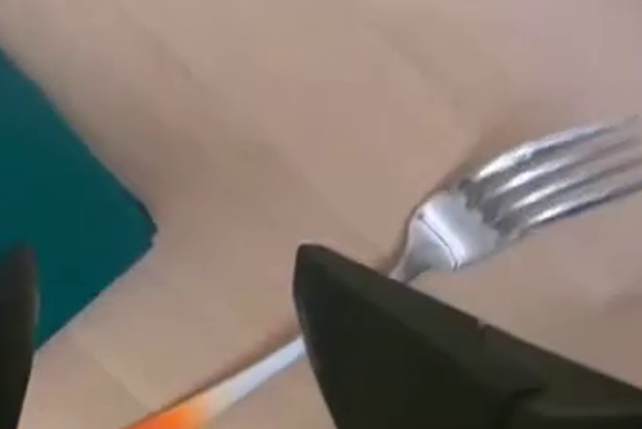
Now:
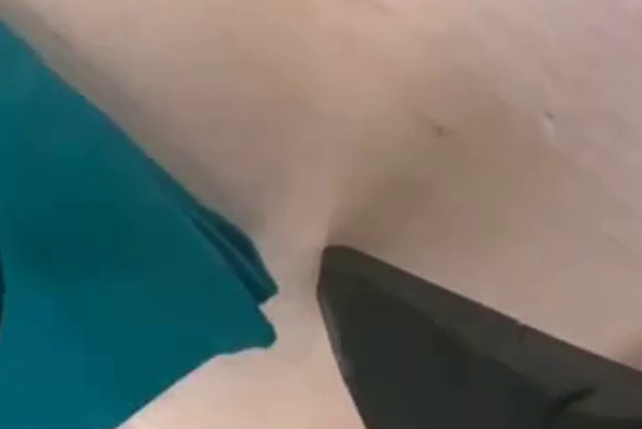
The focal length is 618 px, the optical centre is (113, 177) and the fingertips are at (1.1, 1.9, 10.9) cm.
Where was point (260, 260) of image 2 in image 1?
[146, 215]
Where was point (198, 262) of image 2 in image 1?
[113, 215]
